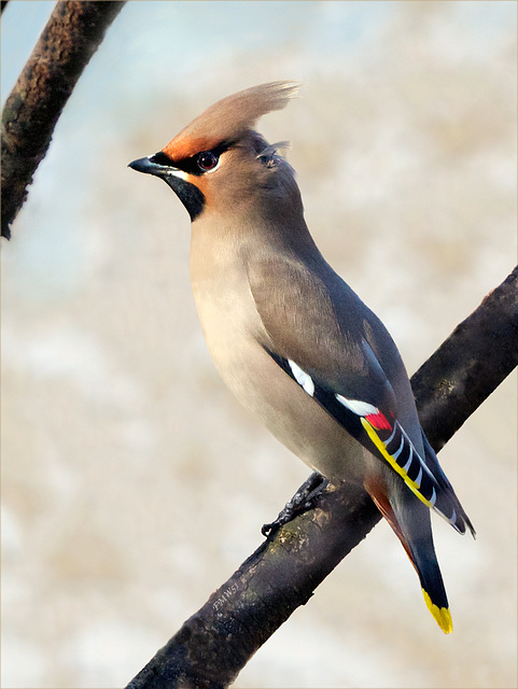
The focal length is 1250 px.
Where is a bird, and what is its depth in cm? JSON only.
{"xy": [302, 326], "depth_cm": 38.4}
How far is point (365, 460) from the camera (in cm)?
39.1
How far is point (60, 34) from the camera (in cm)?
36.2
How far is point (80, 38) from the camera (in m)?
0.360
